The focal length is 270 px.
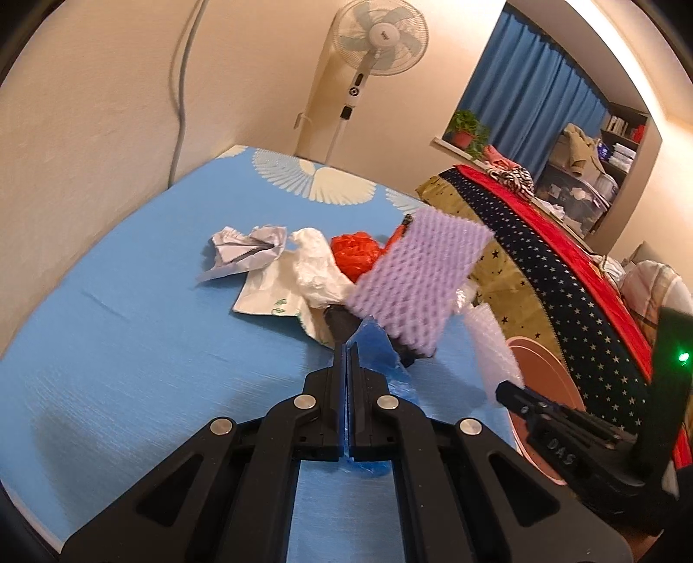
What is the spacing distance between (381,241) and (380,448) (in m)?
0.357

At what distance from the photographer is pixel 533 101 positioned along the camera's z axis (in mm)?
1517

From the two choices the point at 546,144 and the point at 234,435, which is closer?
the point at 234,435

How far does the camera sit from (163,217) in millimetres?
258

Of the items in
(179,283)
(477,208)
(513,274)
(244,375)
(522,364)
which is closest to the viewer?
(244,375)

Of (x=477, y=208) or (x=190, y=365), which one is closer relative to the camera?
(x=190, y=365)

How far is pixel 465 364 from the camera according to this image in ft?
0.831

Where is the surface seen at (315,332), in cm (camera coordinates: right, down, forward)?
(-2.5, 4.1, 21.7)

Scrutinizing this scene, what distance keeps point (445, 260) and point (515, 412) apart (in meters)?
0.141

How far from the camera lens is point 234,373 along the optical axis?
6.75 inches

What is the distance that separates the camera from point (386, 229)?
43.3 centimetres

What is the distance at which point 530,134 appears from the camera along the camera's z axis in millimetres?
1724

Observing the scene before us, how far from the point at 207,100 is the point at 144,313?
1.135ft

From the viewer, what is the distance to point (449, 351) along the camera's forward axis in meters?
0.264

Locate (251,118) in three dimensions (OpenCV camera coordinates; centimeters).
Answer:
(-23.5, -40.8, 53.9)

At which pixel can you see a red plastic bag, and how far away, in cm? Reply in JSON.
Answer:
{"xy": [355, 251], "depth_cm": 26.7}

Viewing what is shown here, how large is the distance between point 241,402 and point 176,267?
0.147 meters

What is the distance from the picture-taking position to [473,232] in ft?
0.753

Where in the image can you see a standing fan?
[381,39]
